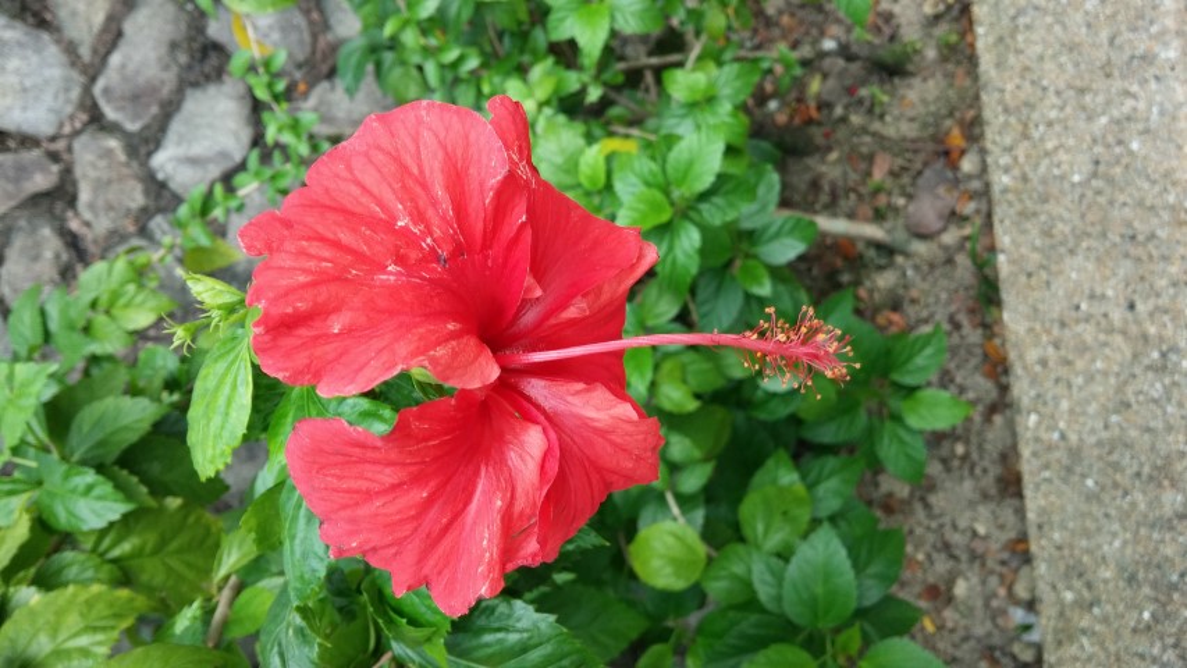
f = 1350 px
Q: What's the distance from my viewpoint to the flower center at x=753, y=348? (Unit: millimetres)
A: 339
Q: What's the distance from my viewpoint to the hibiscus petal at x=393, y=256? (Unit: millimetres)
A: 301
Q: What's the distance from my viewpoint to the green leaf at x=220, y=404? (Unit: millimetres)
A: 339
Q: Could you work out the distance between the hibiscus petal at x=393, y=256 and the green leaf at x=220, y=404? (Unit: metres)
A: 0.071
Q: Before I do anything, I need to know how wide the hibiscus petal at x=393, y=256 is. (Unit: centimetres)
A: 5.9
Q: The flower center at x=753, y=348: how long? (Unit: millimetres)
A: 89
